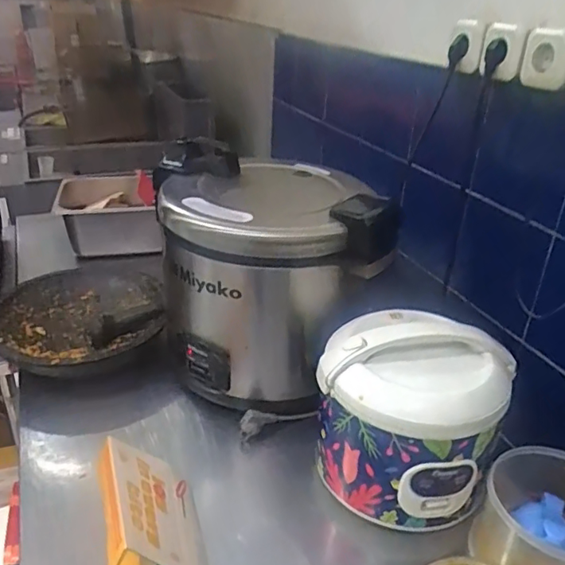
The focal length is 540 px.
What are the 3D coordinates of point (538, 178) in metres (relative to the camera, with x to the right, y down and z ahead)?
(0.421, -0.171, 0.890)

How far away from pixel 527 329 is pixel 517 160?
11.58 inches

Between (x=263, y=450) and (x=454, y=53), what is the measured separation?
770 mm

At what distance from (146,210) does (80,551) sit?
929 millimetres

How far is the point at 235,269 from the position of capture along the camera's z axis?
2.629 ft

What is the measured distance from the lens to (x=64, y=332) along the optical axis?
1.11 metres

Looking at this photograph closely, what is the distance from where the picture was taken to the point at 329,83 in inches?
58.53

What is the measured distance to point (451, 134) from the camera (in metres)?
1.01

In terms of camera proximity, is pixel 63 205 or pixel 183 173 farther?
pixel 63 205

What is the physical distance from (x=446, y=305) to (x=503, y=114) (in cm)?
39.2

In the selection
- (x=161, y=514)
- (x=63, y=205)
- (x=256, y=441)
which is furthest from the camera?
(x=63, y=205)

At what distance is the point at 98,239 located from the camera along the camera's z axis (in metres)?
1.54

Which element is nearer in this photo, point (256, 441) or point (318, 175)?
point (256, 441)

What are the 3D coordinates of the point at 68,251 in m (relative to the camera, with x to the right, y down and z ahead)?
(-0.619, -0.091, 1.560)

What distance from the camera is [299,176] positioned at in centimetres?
105.5

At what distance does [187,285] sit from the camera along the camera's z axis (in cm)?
90.7

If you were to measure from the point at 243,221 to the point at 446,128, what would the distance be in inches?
17.84

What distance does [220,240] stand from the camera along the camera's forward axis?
0.81 meters

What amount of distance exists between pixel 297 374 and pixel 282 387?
39 mm

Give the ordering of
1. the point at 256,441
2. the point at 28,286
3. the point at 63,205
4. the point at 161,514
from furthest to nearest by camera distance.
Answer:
the point at 63,205 > the point at 28,286 > the point at 256,441 > the point at 161,514

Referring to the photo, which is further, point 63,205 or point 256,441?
point 63,205

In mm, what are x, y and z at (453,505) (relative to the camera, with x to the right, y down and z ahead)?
(230, 300, 726)

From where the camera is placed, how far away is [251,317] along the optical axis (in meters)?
0.86
